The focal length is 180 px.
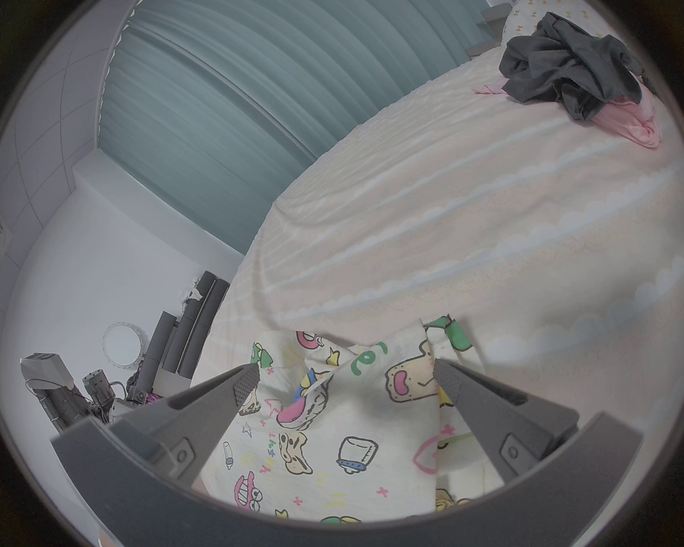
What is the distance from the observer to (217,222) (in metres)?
1.851

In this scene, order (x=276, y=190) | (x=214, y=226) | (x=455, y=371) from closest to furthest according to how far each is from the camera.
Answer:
(x=455, y=371), (x=276, y=190), (x=214, y=226)

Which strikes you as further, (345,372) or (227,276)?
(227,276)

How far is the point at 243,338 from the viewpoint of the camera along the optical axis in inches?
14.14

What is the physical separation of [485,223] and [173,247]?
2.543m

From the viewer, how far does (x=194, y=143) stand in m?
1.107

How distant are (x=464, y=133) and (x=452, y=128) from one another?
4.7 centimetres

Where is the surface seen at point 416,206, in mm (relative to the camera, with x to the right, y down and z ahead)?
(93, -84, 212)

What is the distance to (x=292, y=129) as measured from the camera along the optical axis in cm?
109.6

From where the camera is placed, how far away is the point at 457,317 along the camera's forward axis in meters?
0.119

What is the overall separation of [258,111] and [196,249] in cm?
166.2

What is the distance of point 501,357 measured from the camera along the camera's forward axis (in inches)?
3.36

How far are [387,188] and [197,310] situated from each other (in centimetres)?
223.5

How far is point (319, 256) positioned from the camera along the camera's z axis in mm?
314

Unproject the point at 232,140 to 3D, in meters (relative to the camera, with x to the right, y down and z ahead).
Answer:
(-0.866, -1.060, 1.133)

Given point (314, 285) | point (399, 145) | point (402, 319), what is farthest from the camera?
point (399, 145)

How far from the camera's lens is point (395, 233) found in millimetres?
215

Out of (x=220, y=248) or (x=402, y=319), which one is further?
(x=220, y=248)

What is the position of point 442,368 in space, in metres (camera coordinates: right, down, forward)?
(0.049, 0.046, 0.077)

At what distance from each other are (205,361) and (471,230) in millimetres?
795

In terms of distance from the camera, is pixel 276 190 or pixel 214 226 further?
pixel 214 226

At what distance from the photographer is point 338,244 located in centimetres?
29.1

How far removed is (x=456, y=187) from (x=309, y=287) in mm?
243
